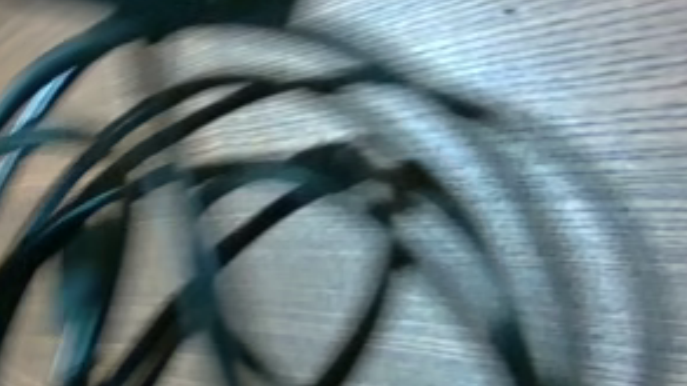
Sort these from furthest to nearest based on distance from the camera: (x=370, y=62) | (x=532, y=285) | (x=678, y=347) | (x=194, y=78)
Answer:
(x=194, y=78) > (x=370, y=62) > (x=532, y=285) > (x=678, y=347)

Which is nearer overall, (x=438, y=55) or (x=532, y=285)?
(x=532, y=285)

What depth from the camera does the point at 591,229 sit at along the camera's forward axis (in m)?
0.22

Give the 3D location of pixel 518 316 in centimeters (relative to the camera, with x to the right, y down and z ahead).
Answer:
(5.1, 3.7, 23.5)

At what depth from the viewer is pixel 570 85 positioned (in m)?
0.23

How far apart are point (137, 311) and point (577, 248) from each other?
0.24 m

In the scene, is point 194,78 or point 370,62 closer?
point 370,62

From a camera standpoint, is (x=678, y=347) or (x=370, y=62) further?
(x=370, y=62)

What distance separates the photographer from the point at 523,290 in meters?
0.23

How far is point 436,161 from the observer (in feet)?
0.85

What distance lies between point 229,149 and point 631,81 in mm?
176

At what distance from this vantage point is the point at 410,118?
0.878ft

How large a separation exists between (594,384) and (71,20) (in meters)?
0.37

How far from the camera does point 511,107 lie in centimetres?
24.1

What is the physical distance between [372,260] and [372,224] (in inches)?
0.50

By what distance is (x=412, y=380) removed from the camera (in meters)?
0.26

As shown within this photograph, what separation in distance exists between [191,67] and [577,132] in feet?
0.65

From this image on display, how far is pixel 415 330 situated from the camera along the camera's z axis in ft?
0.86

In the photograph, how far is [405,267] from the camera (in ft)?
0.87

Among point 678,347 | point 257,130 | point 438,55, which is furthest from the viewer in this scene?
point 257,130

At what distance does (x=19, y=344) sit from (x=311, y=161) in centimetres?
30.2

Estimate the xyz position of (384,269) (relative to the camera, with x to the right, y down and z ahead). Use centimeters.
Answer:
(1.4, 2.7, 27.2)

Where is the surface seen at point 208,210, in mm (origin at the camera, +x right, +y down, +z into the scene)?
(-63, 8, 346)
